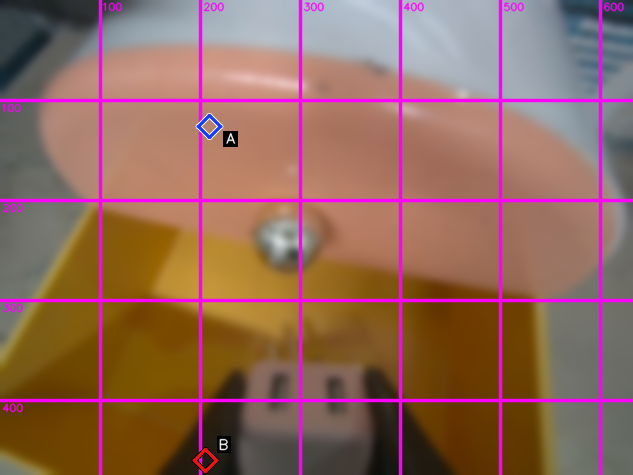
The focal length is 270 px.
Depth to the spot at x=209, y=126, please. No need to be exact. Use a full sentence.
Relative to the camera, the spot at x=209, y=126 sits at a depth of 7 cm.
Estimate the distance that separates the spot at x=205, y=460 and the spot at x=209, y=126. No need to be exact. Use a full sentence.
As the crow flies, the spot at x=205, y=460 to the spot at x=209, y=126 is 7 cm.
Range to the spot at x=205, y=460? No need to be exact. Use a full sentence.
The image puts the spot at x=205, y=460 at a depth of 6 cm.
